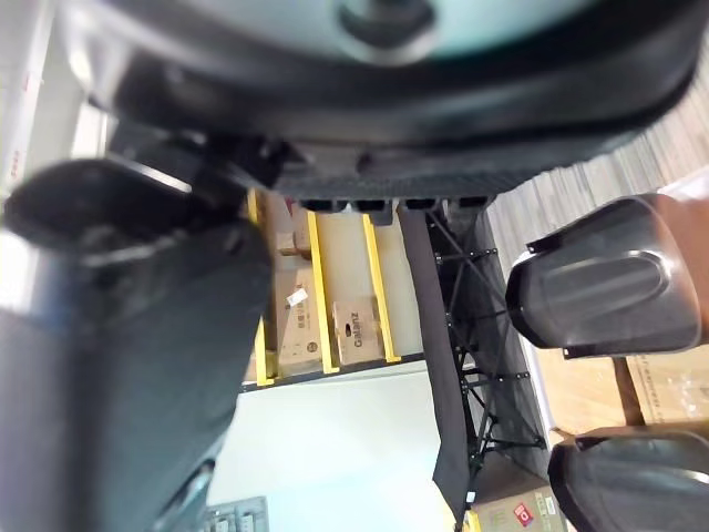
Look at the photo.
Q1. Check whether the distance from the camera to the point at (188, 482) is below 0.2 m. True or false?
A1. true

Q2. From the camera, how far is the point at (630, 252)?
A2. 0.314 m

